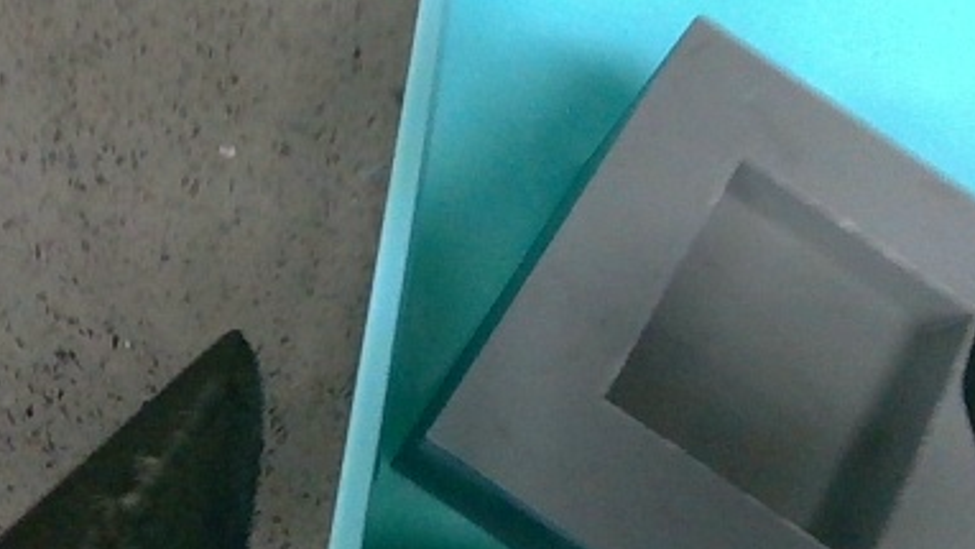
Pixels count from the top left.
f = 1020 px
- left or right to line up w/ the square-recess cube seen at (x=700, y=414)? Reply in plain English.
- In the photo, the square-recess cube seen at (x=700, y=414) is found to the right of the gripper.
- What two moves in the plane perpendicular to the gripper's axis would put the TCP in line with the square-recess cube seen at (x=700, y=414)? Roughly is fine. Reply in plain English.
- The sideways and vertical offset from the gripper's axis to the square-recess cube seen at (x=700, y=414) is 0.02 meters to the right and 0.05 meters down.
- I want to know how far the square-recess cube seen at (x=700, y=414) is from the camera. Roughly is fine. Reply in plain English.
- Measured from the camera, the square-recess cube seen at (x=700, y=414) is 0.17 meters away.
